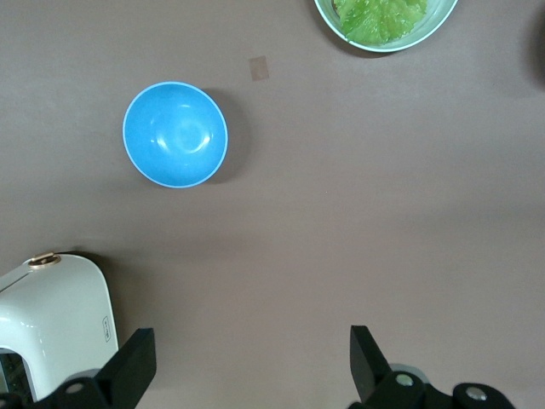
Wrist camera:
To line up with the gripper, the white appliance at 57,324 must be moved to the right in this image.
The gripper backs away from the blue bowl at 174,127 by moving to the right.
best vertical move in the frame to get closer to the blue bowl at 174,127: up
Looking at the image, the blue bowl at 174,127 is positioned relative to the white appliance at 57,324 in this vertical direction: up.
